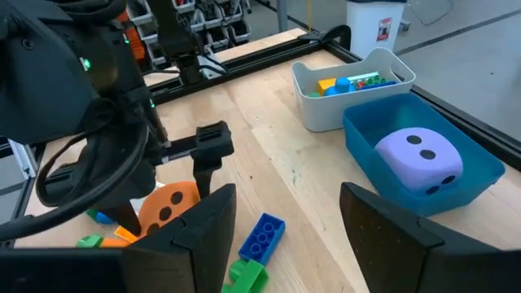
the purple die seen at 422,157 side relative to gripper (left/right) - right
forward reach from the gripper tips to the purple die seen at 422,157 - 18.9 cm
